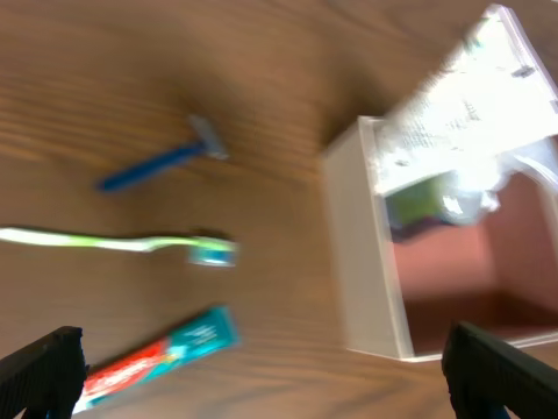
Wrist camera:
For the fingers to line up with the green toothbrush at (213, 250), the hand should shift 3.6 cm to the left.
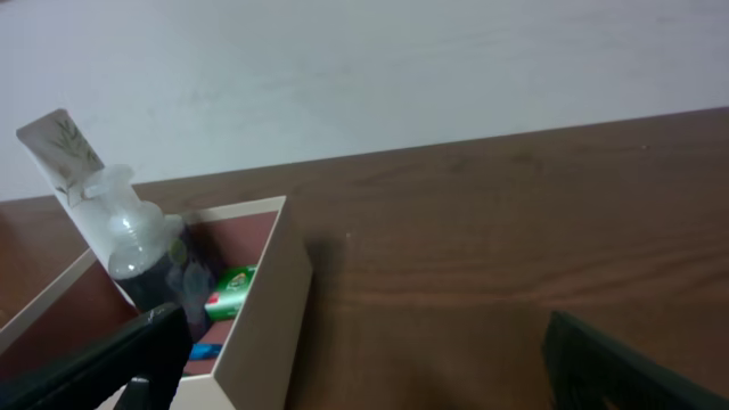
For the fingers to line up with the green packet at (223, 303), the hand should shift 12.8 cm to the left.
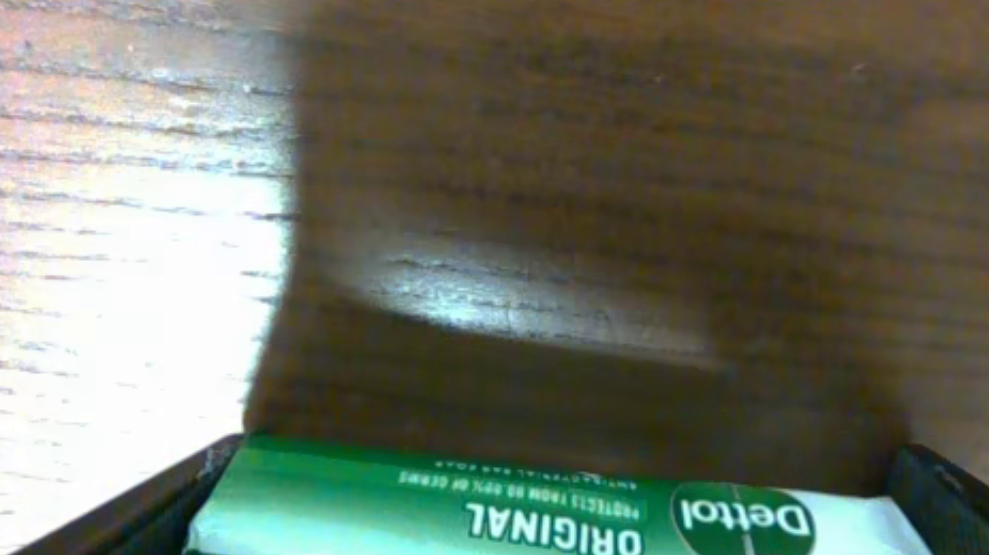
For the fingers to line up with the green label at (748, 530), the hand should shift 2.1 cm to the right.
